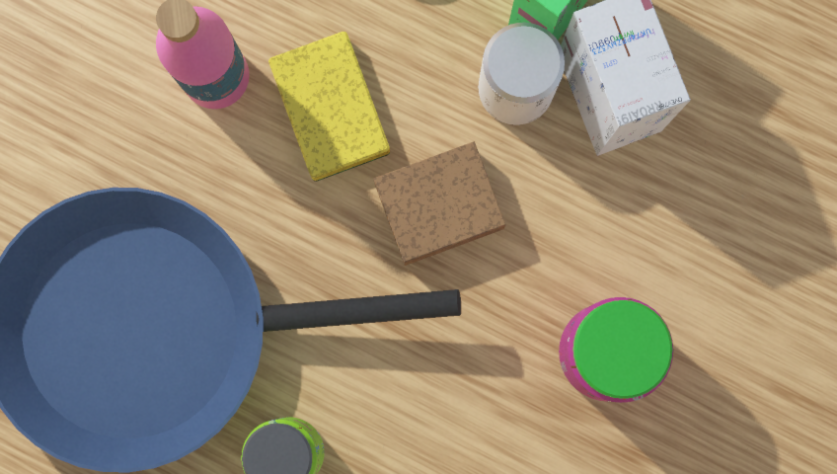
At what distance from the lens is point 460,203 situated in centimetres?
141.5

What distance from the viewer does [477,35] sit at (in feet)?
4.826

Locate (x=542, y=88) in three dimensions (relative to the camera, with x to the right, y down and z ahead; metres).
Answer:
(0.100, -0.119, 1.343)

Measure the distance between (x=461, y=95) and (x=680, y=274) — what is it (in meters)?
0.247

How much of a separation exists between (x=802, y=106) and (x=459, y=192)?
0.315 meters

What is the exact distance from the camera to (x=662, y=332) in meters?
1.327

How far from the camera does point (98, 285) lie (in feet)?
4.753

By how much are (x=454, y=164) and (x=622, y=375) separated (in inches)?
9.27

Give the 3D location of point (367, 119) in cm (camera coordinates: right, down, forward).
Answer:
(-4.4, -10.0, 143.5)

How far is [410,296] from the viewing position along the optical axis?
1.386 m

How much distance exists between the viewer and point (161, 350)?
144.4 cm

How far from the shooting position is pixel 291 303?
4.630 ft

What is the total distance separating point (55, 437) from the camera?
141.2 cm

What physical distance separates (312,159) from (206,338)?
0.180 metres
